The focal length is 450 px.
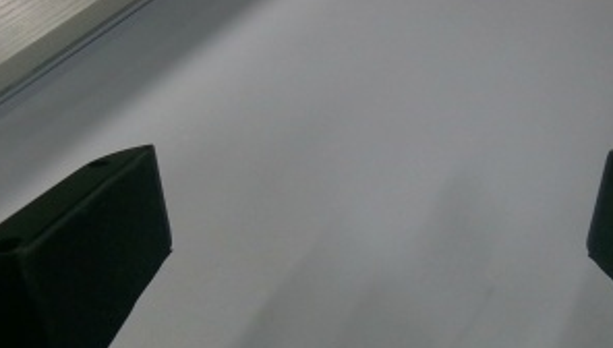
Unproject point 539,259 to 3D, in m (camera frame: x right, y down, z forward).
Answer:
(0.073, 0.027, 0.134)

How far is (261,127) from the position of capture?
0.174 m

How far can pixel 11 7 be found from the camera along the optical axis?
0.669ft

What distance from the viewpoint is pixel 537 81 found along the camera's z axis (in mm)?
172

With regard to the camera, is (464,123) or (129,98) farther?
(129,98)

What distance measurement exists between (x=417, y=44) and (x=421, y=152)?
5.6cm

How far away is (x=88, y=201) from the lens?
74mm

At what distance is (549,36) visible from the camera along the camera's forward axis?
184mm

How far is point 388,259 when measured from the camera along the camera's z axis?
0.461 feet

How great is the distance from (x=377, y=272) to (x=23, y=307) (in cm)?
9.7

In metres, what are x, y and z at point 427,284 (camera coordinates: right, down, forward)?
(0.037, 0.034, 0.135)

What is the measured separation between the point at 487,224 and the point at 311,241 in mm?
58

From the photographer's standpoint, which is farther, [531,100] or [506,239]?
[531,100]

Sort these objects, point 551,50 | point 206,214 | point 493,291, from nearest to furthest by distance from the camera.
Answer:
1. point 493,291
2. point 206,214
3. point 551,50

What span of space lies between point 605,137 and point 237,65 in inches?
5.79

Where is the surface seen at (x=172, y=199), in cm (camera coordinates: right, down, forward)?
(-4.6, 0.9, 16.2)

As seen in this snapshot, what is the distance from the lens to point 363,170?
0.521ft

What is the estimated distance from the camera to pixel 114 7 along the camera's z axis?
20.5cm

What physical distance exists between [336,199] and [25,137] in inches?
4.89

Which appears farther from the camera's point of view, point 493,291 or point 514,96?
point 514,96

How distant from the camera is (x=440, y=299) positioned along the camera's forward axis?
0.432 feet

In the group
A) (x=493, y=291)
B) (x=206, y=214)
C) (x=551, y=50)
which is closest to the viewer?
(x=493, y=291)
